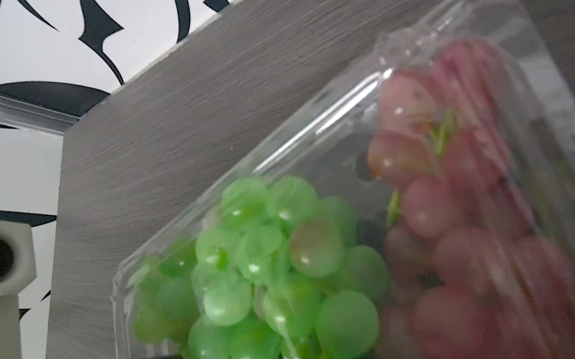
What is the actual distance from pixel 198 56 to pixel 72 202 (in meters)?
0.333

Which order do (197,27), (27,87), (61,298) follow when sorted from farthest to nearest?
1. (27,87)
2. (61,298)
3. (197,27)

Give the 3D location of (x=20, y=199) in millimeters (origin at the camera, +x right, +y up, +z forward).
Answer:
(-427, -32, 604)

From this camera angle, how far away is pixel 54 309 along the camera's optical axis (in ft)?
1.746

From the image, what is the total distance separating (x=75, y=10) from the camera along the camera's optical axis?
38.3 centimetres

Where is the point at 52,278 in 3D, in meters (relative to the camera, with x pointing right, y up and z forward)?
(-0.353, -0.142, 0.558)

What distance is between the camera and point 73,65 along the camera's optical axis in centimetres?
48.5

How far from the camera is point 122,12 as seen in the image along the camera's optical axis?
1.256 ft

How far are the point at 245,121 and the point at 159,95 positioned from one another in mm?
155

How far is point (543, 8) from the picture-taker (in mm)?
149

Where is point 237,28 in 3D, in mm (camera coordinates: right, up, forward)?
(-40, 113, 309)

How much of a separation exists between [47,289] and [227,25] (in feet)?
1.765

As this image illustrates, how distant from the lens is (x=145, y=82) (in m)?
0.423

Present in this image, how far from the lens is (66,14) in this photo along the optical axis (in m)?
0.391

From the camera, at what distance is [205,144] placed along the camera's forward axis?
0.316 meters

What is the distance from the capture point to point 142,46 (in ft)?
1.424

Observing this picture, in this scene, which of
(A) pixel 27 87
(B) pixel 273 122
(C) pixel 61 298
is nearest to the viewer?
(B) pixel 273 122

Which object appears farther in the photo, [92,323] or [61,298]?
[61,298]

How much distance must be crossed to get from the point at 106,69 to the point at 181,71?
180mm

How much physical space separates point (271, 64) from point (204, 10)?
14.1cm

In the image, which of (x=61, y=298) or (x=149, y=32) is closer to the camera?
(x=149, y=32)

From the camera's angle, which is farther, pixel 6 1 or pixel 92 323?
pixel 92 323

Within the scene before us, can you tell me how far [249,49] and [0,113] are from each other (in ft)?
1.644
